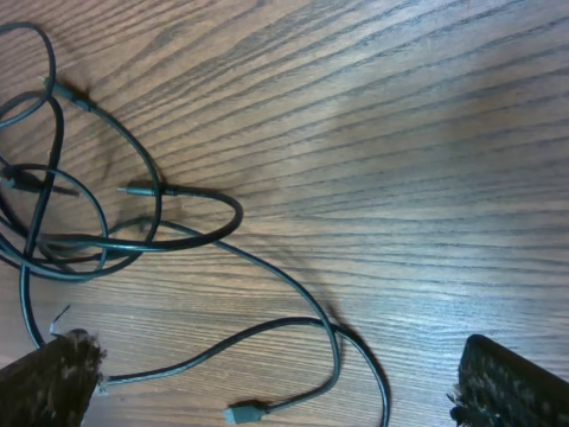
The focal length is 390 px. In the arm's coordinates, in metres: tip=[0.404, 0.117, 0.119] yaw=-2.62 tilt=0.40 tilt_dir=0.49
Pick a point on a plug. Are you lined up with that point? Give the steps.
Plug: at (255, 409)
Spot straight below the gripper: (379, 188)
Error right in the picture ≈ -0.079 m
Error up in the picture ≈ -0.201 m
Picture right, in the arm's axes = (cos(yaw), sin(yaw)) = (cos(-2.62), sin(-2.62)) = (-0.867, -0.498)
Picture up, in the arm's axes = (-sin(yaw), cos(yaw)) = (0.498, -0.867)
Move = error right × picture right + error up × picture up = -0.079 × (-0.867, -0.498) + (-0.201) × (0.498, -0.867) = (-0.032, 0.214) m
Target = tip + move = (0.404, 0.117) + (-0.032, 0.214) = (0.372, 0.331) m
Distance to move = √((-0.032)² + 0.214²) = 0.216 m
Lined up (within 0.02 m)? 0.216 ≥ 0.02, so no
